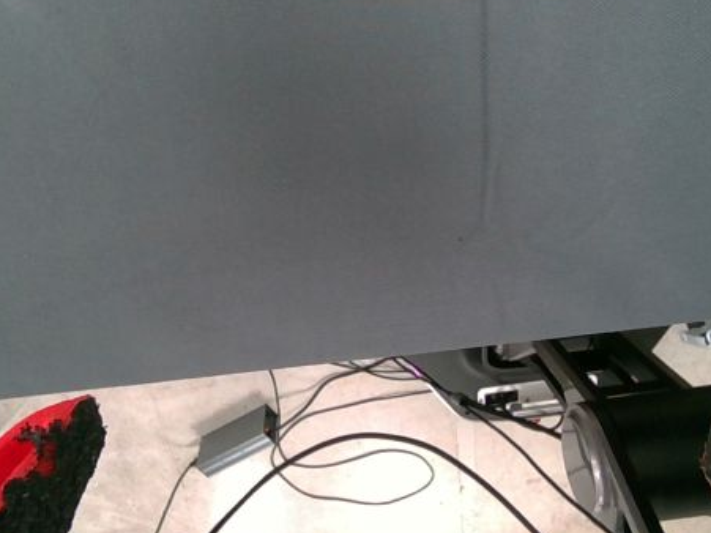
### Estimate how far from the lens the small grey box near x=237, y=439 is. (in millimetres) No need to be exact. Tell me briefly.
Looks like 1497 mm.

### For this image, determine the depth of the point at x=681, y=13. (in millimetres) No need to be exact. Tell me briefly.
The depth is 242 mm.

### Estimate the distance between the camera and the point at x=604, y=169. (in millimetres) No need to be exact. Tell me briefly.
It's about 274 mm away.

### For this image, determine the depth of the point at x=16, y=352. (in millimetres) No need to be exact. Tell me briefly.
303 mm or so.

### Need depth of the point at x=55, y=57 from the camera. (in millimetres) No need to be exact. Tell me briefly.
About 236 mm.

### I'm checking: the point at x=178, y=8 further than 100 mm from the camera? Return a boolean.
True

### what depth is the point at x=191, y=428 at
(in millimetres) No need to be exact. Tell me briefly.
The depth is 1543 mm.

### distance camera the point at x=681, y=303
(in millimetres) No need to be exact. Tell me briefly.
Around 314 mm.

